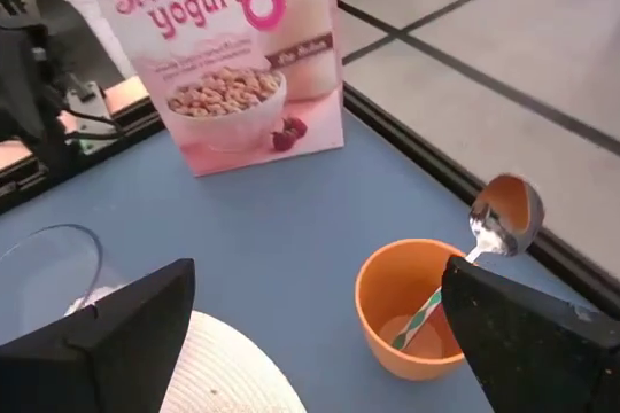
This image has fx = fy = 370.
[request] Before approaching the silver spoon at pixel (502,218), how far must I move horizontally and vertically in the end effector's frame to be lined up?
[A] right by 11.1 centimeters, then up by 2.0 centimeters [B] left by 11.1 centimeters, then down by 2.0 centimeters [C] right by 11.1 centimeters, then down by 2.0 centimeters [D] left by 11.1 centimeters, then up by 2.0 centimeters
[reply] [C]
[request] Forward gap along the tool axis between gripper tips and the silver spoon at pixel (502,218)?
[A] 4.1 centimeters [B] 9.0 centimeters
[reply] [B]
